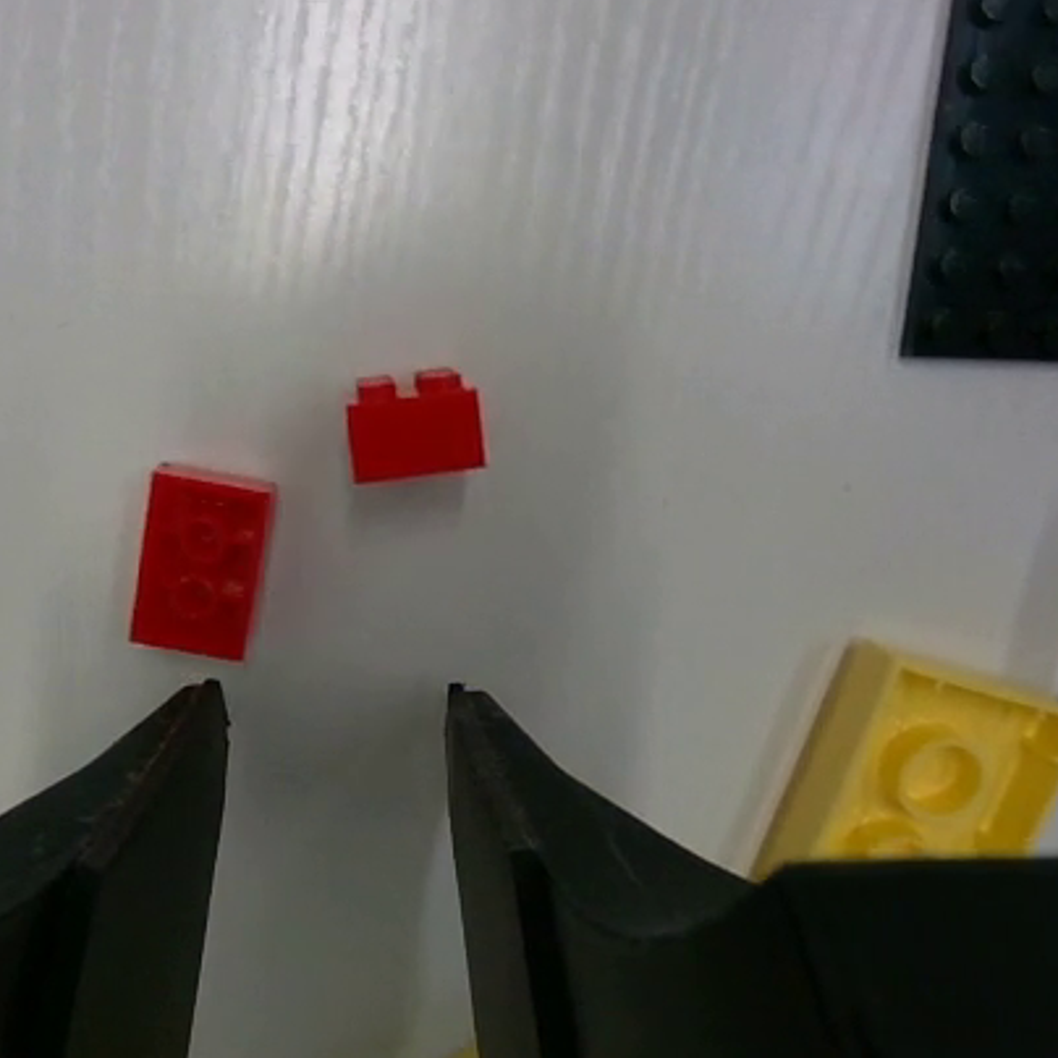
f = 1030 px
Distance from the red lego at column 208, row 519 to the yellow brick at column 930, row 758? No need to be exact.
11 cm
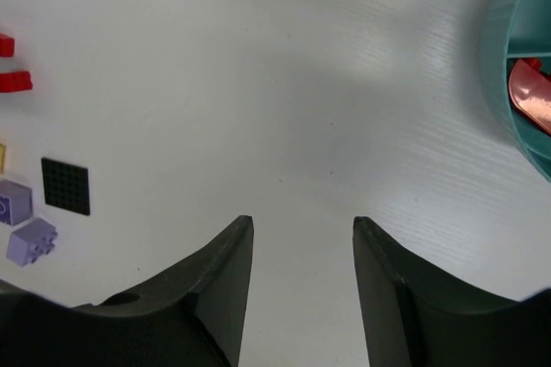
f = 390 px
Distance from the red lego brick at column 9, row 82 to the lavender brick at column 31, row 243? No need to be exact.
15 cm
